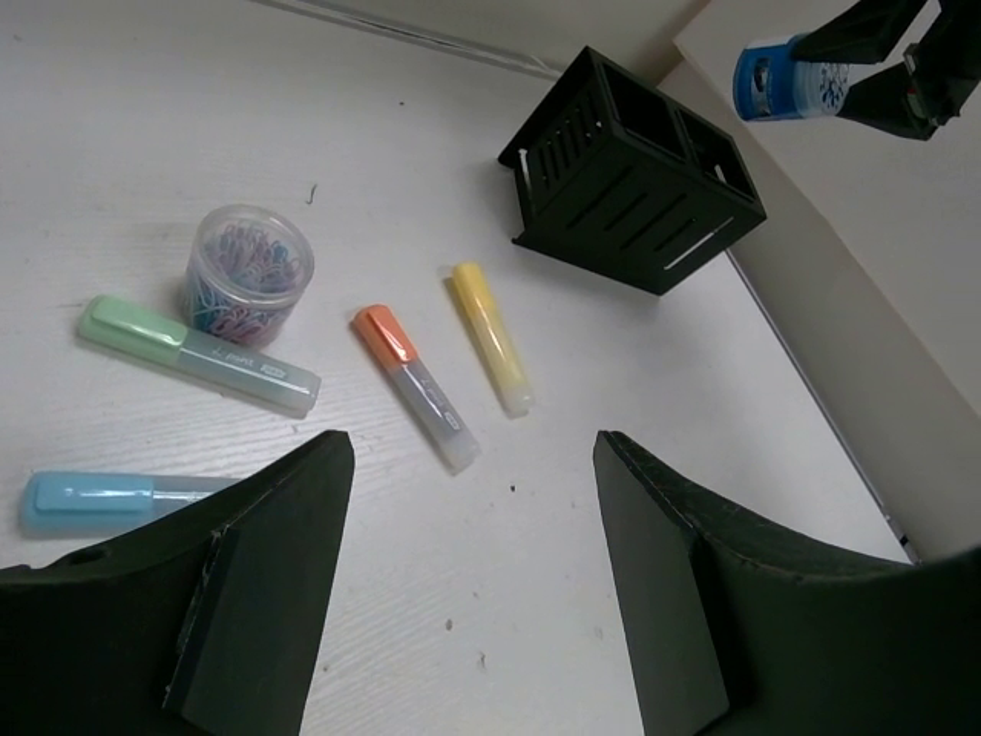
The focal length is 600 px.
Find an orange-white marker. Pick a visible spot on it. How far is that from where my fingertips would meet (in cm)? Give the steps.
Where the fingertips would meet: pixel (471, 442), depth: about 14.9 cm
Orange-white marker: pixel (416, 387), depth: about 37.8 cm
Forward = object depth - fingertip depth = 37.8 - 14.9 = 22.9 cm
Right of the fingertips: about -4.4 cm
Down from the fingertips: about -1.0 cm
Straight-line distance = sqrt(forward^2 + right^2 + down^2) = sqrt(22.9^2 + (-4.4)^2 + (-1.0)^2) = 23.3 cm
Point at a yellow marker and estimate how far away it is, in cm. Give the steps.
Position in the image: (489, 338)
Opposite edges: (462, 264), (523, 413)
Size in the image = sqrt((523 - 462)^2 + (413 - 264)^2) = 161 px
Physical size: about 11.9 cm
Depth = focal length * physical size / size in the image = 600 * 11.9 / 161 = 44.3 cm
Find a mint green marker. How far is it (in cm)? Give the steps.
Position in the image: (200, 356)
Opposite edges: (191, 377), (206, 333)
Size in the image = sqrt((206 - 191)^2 + (377 - 333)^2) = 46 px
Physical size: about 2.4 cm
Depth = focal length * physical size / size in the image = 600 * 2.4 / 46 = 31.3 cm
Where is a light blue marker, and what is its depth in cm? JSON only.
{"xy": [115, 499], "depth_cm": 25.2}
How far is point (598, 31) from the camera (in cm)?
75.0
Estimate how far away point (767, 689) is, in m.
0.06
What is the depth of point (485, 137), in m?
0.57
